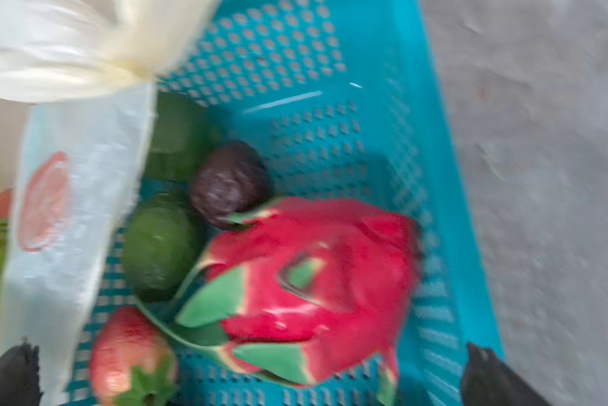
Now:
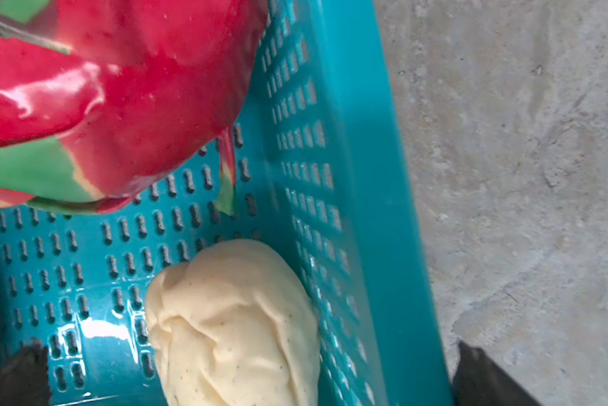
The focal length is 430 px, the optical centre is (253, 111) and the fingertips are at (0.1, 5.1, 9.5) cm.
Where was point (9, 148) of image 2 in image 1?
[269, 345]
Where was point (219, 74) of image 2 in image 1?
[391, 314]
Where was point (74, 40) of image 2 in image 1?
[322, 298]
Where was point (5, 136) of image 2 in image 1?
[264, 336]
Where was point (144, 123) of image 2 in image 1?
[346, 341]
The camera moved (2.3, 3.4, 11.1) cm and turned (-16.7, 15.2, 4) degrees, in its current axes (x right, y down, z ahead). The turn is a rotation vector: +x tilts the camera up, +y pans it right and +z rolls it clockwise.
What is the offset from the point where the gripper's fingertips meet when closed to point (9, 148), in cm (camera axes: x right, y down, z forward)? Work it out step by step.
In image 1: (269, 345)
Lens distortion: small
Corrected for the turn = (269, 345) rotated by (16.7, -15.2, -4) degrees = (168, 206)
Parallax in x = 168 − 9 = 159 px
Pixels from centre = 168 − 253 = -85 px
Depth = (focal length × move right − pixels from centre × move ahead) ÷ parallax = (430 × 2.3 − (-85) × 11.1) ÷ 159 = (989 − (-943.5)) ÷ 159 = 1932.5 ÷ 159 = 12.2 cm
Right of the camera = (x − centre x) × depth ÷ focal length = (9 − 253) × 12.2 ÷ 430 = -6.9 cm
Down from the camera = (y − centre y) × depth ÷ focal length = (148 − 111) × 12.2 ÷ 430 = 1.0 cm
From the fingertips = (right, down, depth) − fingertips = (-6.9, 1.0, 12.2) − (0.1, 5.1, 9.5) = (-7.0, -4.1, 2.7) cm
Is that point where the fingertips would close? no
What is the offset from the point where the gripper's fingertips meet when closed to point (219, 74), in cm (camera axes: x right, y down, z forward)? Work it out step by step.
In image 1: (391, 314)
Lens distortion: small, but non-square pixels can throw off triangulation
Depth ≈ 12.8 cm
Right of the camera = (x − centre x) × depth ÷ focal length = (219 − 253) × 12.8 ÷ 430 = -1.0 cm
Down from the camera = (y − centre y) × depth ÷ focal length = (74 − 111) × 12.8 ÷ 430 = -1.1 cm
From the fingertips = (right, down, depth) − fingertips = (-1.0, -1.1, 12.8) − (0.1, 5.1, 9.5) = (-1.1, -6.2, 3.3) cm
Is that point where the fingertips would close? no
